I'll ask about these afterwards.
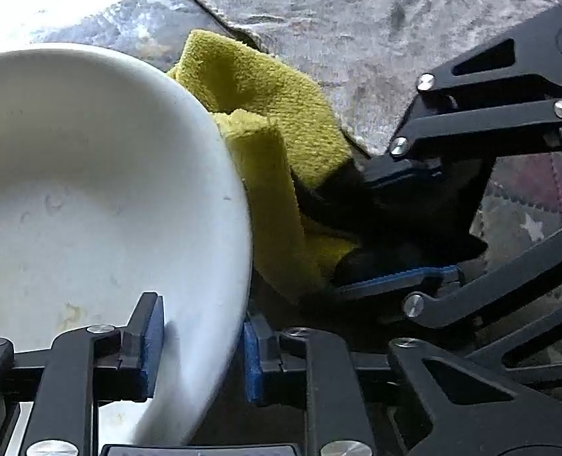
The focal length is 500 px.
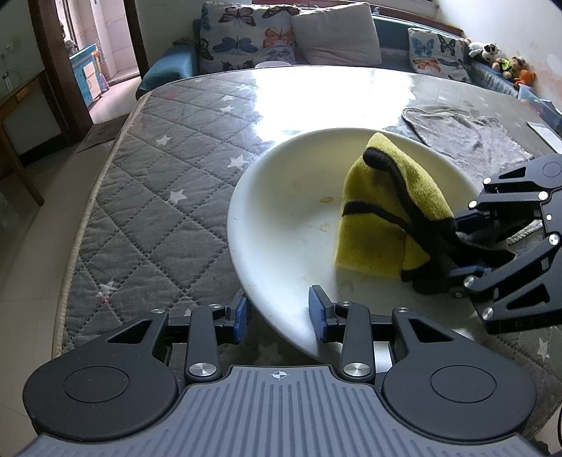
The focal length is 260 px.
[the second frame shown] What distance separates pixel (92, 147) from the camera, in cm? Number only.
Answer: 155.4
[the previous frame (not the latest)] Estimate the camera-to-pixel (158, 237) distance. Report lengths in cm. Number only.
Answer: 17.0
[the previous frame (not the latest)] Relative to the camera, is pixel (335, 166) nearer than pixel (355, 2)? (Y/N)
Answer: Y.
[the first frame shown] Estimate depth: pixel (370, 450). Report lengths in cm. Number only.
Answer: 6.7
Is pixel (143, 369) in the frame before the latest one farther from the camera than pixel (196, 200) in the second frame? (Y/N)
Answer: N.
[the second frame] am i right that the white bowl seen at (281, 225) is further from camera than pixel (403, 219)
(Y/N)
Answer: Y.
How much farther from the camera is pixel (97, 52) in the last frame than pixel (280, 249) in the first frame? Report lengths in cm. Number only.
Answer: 184.4
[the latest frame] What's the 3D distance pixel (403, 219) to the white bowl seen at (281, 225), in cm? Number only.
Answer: 9.3
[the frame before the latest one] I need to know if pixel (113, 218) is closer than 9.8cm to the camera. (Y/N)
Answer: N.
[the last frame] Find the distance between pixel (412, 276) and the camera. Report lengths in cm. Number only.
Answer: 17.0
